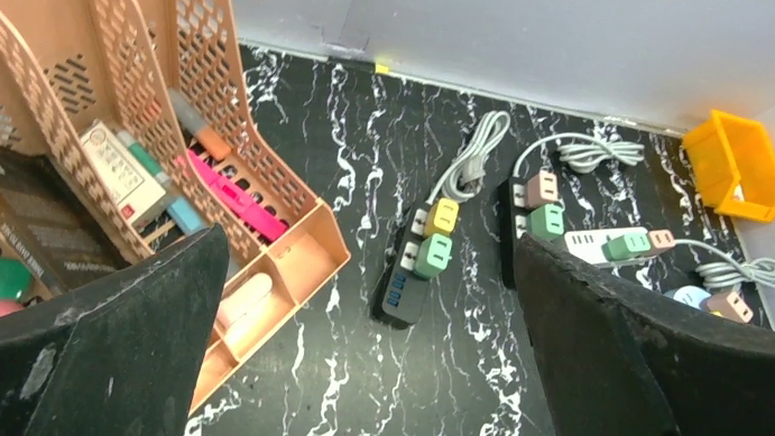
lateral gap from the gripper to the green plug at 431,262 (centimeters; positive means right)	6.6
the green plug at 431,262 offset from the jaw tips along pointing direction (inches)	7.5
